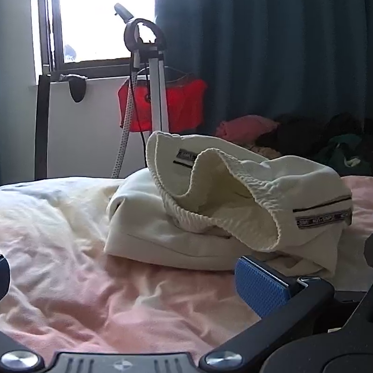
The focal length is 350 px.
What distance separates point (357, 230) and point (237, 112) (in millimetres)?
1222

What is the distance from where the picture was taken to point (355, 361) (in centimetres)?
5.8

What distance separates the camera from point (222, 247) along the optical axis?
1.417 feet

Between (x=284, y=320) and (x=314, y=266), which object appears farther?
(x=314, y=266)

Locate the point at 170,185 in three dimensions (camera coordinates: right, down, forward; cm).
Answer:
(-2.1, -0.2, 46.9)

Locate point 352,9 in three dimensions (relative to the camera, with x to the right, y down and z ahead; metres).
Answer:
(0.916, -0.892, 1.522)

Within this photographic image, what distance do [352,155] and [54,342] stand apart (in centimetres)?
131.2

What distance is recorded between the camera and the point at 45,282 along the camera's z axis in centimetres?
37.8

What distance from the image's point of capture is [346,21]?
155.0cm

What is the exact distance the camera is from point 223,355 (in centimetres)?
6.7

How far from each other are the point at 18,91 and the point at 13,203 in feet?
4.544

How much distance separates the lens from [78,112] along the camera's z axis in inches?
66.46

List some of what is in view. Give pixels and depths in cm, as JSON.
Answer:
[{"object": "pink bed sheet", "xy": [73, 270], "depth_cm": 41.2}, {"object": "garment steamer stand", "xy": [158, 82], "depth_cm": 113.3}]

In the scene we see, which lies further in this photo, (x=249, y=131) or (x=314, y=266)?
(x=249, y=131)

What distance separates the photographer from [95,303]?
0.362m

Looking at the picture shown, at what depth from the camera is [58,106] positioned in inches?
66.05

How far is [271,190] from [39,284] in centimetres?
29.5
